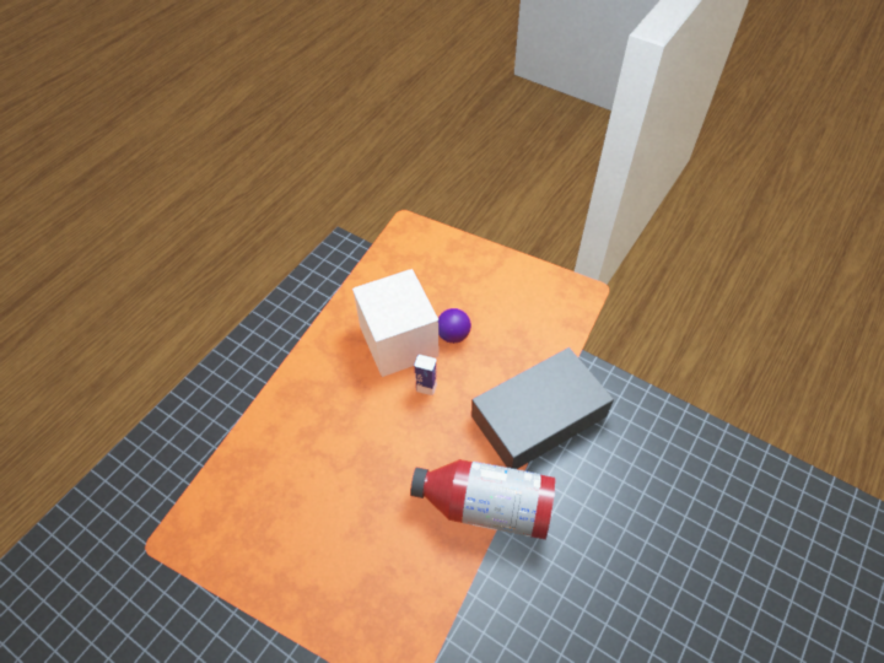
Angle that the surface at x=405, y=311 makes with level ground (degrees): 0
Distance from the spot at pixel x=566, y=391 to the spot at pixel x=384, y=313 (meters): 0.219
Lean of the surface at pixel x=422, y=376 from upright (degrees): 0
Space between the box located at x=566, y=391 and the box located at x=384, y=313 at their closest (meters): 0.088
